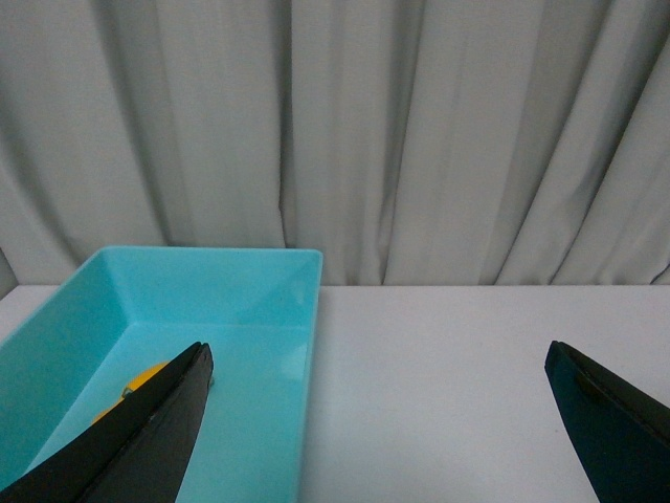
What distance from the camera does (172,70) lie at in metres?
0.385

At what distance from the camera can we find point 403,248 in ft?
1.653

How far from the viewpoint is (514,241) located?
0.508 m

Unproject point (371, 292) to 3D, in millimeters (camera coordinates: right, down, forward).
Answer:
(47, 45, 536)

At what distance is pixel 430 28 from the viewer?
1.192 feet

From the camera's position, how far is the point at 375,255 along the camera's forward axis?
1.693 ft

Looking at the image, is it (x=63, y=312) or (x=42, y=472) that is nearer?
(x=42, y=472)

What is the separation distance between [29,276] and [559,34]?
25.97 inches

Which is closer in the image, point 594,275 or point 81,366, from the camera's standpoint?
point 81,366

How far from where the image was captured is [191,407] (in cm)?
8.8

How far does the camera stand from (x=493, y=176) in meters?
0.448

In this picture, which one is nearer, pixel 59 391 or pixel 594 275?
pixel 59 391

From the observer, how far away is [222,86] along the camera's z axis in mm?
391

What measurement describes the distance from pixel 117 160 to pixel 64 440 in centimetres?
27.0

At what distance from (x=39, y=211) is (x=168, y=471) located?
0.512 metres

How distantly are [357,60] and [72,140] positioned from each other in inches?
11.68

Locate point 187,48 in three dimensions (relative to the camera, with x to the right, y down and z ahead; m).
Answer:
(-0.132, -0.188, 0.374)
